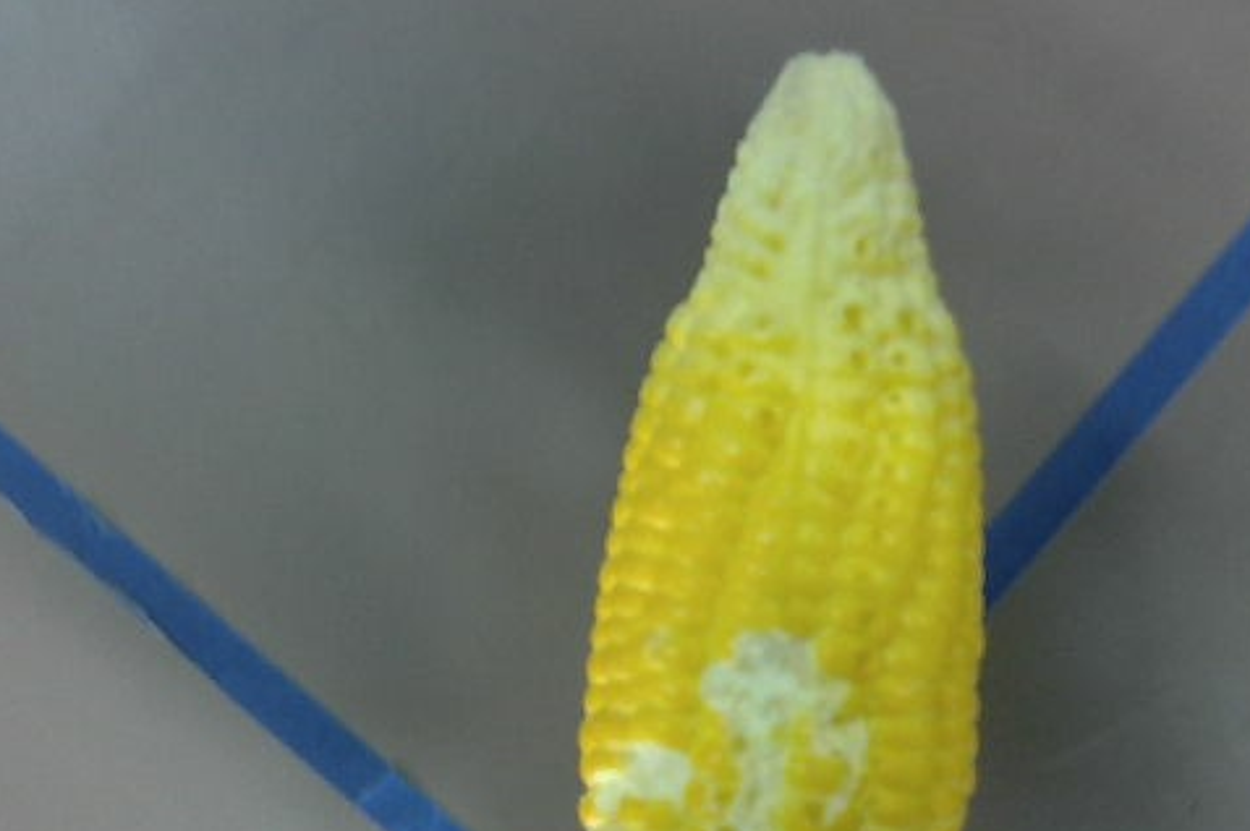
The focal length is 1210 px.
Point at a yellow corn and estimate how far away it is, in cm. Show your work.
Position in the image: (791, 612)
Opposite edges: (600, 593), (980, 620)
Apparent size = √((980 − 600)² + (620 − 593)²) = 381 px
Actual size ≈ 4.5 cm
Distance from the camera = focal length × actual size ÷ apparent size = 1210 × 4.5 ÷ 381 = 14.3 cm
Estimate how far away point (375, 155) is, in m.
0.22
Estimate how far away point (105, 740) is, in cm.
22.7
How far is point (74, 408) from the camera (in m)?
0.22
